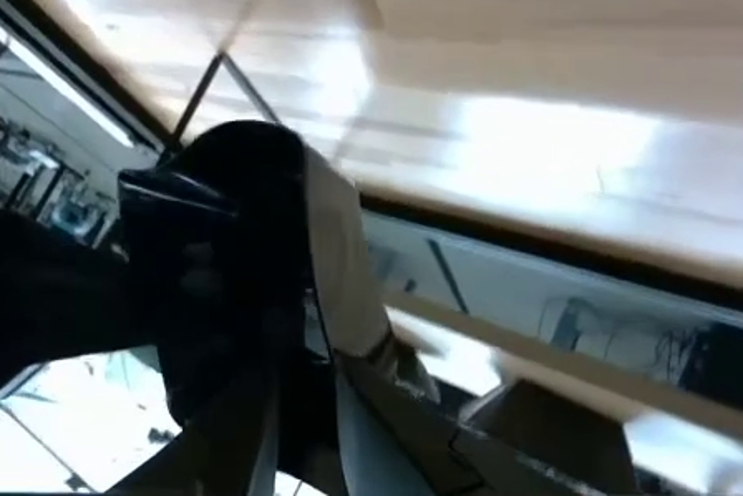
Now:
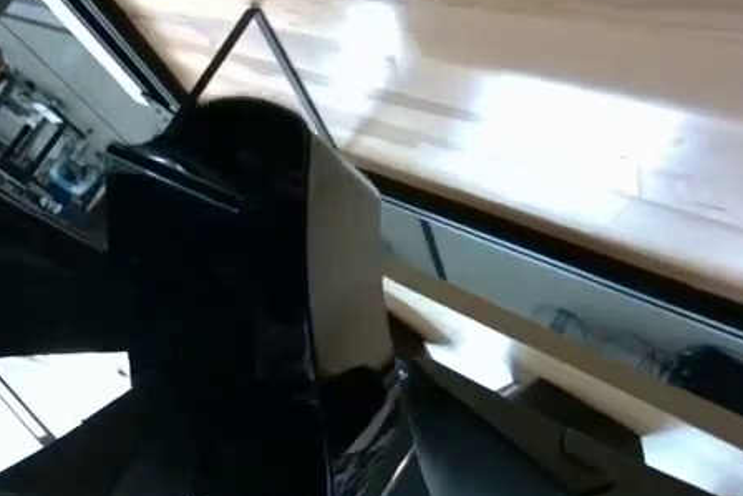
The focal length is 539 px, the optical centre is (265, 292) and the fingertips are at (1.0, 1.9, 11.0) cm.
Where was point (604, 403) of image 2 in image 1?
[582, 397]
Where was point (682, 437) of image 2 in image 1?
[663, 424]
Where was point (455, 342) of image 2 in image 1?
[442, 351]
